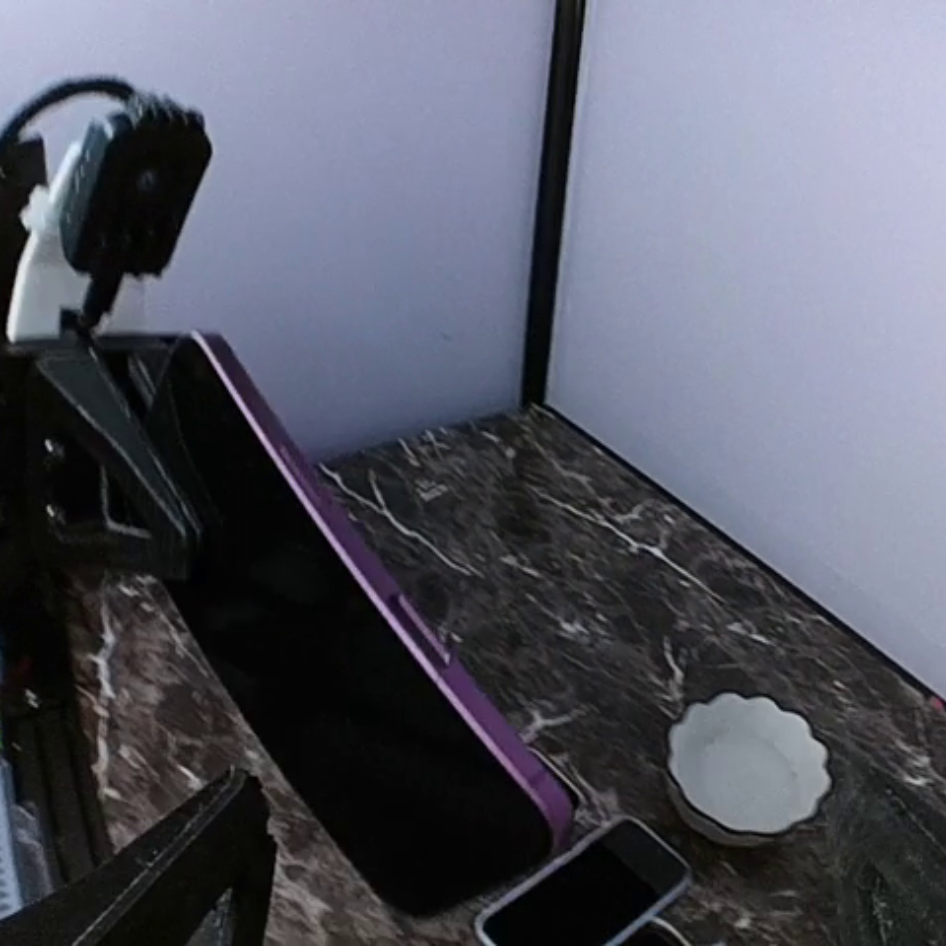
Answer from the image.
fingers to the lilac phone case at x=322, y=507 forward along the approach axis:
5.6 centimeters
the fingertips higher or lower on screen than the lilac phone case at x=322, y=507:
lower
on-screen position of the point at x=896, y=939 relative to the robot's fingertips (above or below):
below
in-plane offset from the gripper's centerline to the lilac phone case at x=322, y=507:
left by 4.8 centimeters; up by 2.3 centimeters
